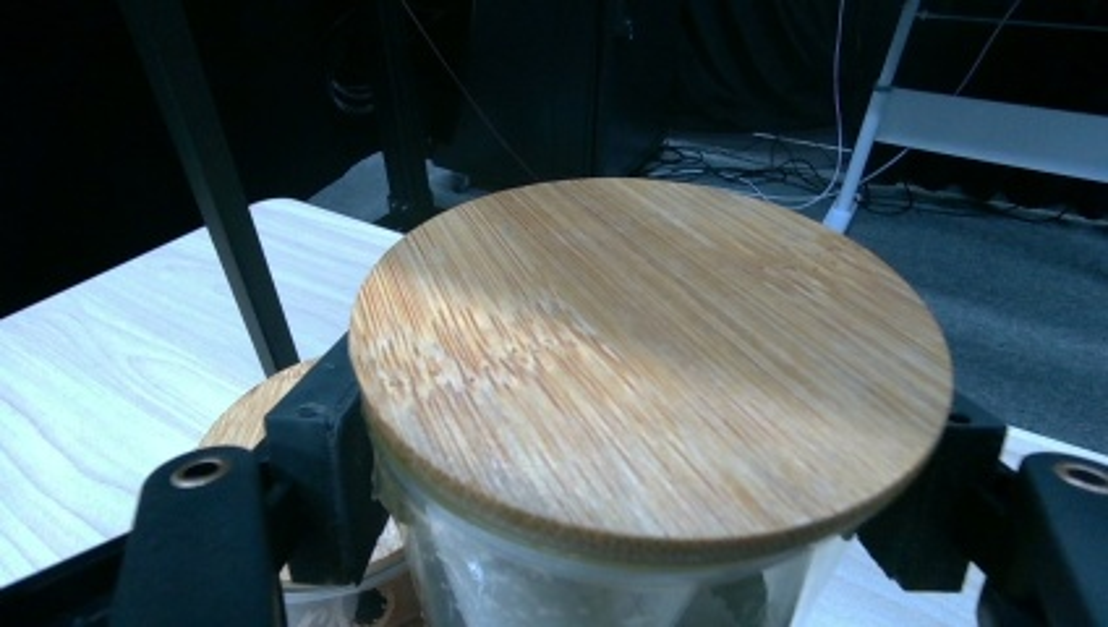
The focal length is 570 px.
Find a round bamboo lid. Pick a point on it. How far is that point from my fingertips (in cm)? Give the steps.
Where the fingertips would meet: pixel (598, 346), depth ≈ 11.2 cm
Round bamboo lid: pixel (654, 364), depth ≈ 6.6 cm
Ahead = object depth − fingertip depth = 6.6 − 11.2 = -4.6 cm
Right of the fingertips ≈ 0.3 cm
Down from the fingertips ≈ -0.1 cm
Distance = √(ahead² + right² + down²) = √((-4.6)² + 0.3² + (-0.1)²) = 4.6 cm
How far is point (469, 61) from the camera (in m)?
1.49
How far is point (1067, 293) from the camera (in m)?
1.45
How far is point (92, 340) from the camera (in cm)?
32.5
